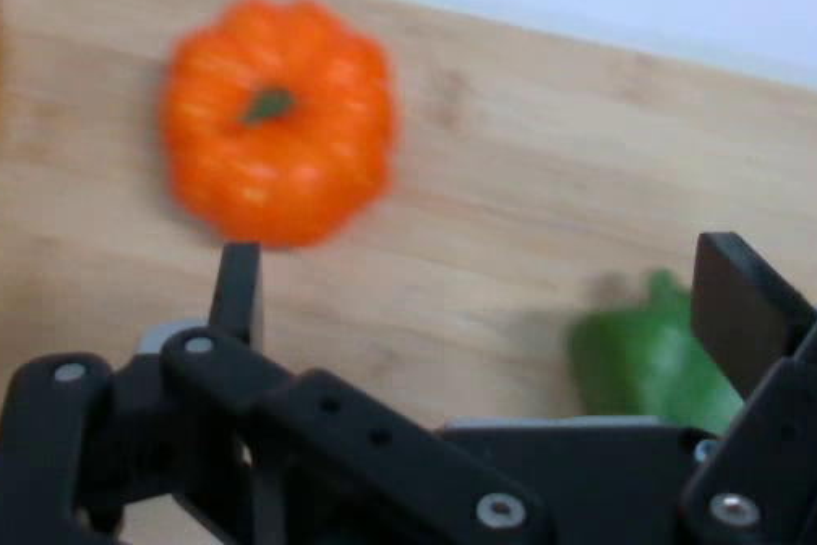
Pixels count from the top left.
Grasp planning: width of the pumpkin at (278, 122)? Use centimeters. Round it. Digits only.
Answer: 8
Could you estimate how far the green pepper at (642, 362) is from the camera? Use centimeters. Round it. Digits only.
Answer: 26
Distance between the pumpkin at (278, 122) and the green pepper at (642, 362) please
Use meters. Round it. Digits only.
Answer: 0.12
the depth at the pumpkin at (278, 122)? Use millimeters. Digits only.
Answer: 301
